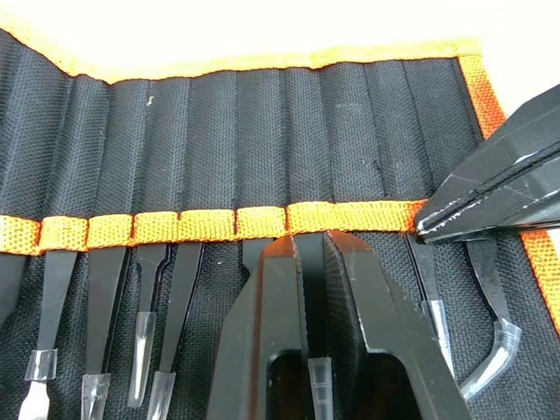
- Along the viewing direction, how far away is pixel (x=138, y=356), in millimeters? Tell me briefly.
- Somewhere near 93 mm.
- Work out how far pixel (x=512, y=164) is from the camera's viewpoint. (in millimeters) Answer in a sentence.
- I'd estimate 96 mm.
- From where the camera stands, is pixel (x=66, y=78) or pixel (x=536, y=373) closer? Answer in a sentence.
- That's pixel (x=536, y=373).
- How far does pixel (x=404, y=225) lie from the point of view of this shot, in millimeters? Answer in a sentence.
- Its depth is about 107 mm.
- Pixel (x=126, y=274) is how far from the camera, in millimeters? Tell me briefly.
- Maybe 102 mm.
